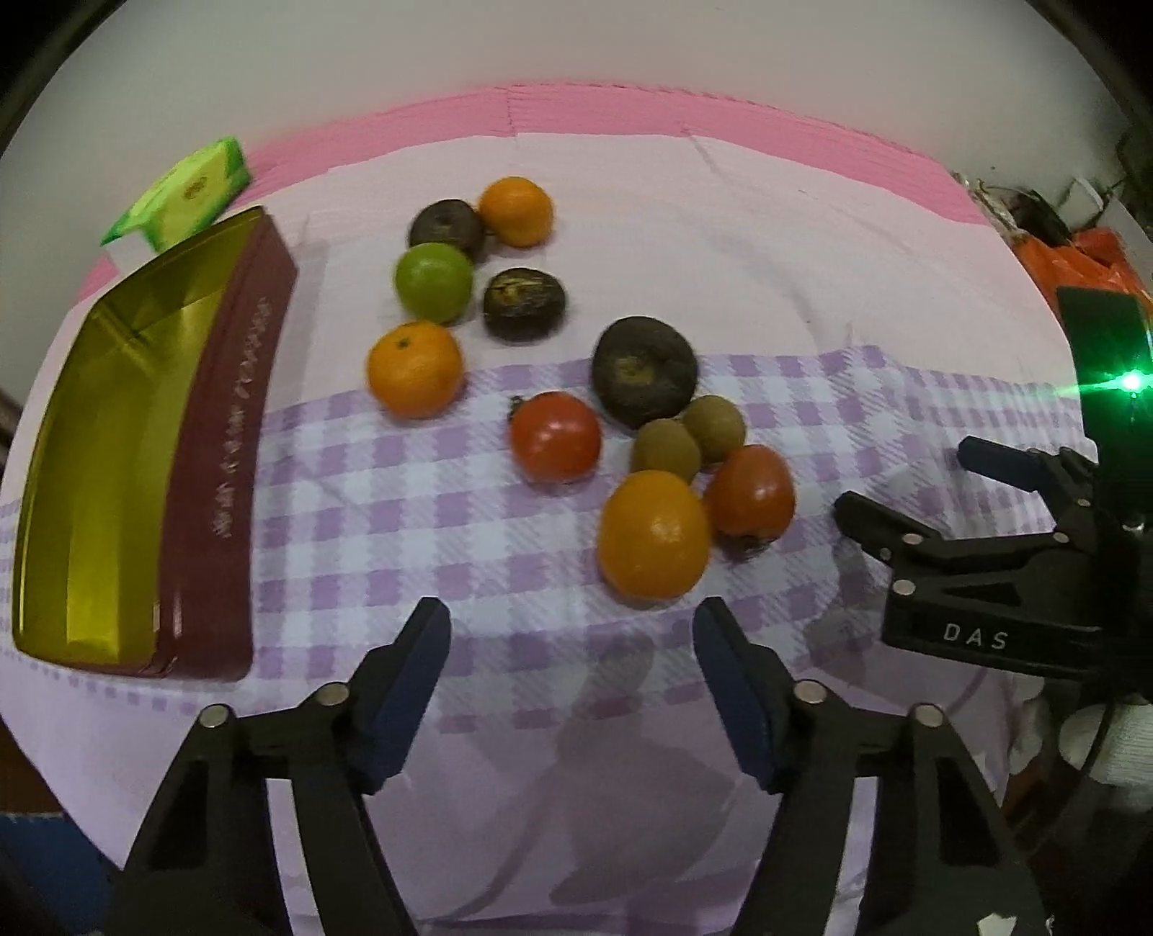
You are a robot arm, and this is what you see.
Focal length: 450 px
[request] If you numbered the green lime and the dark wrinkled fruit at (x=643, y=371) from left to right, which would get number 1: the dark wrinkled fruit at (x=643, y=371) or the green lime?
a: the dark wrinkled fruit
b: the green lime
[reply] b
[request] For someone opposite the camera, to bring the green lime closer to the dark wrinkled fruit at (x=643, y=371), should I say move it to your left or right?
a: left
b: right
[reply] a
